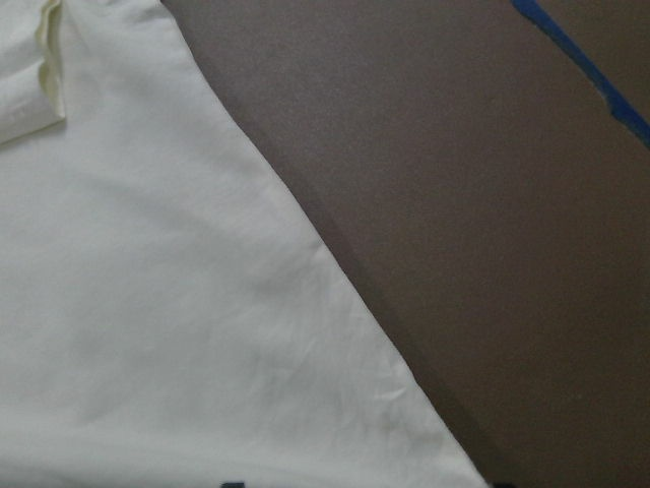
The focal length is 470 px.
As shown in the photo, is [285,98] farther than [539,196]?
Yes

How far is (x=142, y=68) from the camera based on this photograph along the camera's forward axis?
0.228m

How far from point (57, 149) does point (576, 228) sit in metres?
0.235

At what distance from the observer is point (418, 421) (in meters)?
0.169

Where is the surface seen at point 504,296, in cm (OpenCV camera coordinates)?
(7.1, 2.1, 18.7)

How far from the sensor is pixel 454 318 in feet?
0.610

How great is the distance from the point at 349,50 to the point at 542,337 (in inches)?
6.09

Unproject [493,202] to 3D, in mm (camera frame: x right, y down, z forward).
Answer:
(70, -17, 198)

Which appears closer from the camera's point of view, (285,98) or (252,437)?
(252,437)

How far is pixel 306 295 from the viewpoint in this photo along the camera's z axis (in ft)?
0.614

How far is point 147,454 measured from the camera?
17.5cm

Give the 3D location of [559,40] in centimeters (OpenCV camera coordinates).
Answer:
(10.8, -9.4, 21.8)

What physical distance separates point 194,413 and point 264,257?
6.6 cm

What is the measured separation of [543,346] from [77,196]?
209 millimetres

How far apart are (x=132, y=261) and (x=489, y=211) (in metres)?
0.153

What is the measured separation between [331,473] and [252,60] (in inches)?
7.32

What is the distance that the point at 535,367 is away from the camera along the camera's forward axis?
0.584 feet

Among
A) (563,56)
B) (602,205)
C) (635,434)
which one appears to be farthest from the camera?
(563,56)

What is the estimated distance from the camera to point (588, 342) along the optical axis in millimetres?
179

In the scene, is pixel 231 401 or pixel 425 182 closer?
pixel 231 401

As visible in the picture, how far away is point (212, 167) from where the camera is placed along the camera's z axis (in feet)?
0.689

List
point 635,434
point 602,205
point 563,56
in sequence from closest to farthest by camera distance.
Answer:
point 635,434 → point 602,205 → point 563,56

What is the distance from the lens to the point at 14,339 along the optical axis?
19.7 cm
